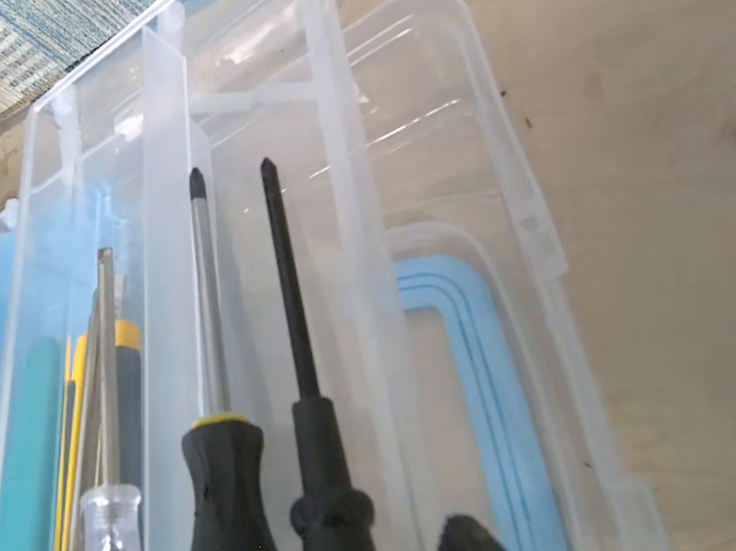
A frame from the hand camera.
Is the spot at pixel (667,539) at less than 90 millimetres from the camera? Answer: nope
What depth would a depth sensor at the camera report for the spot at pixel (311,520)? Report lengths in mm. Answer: 119
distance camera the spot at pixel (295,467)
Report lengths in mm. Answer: 130
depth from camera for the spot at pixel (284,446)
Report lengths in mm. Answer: 135
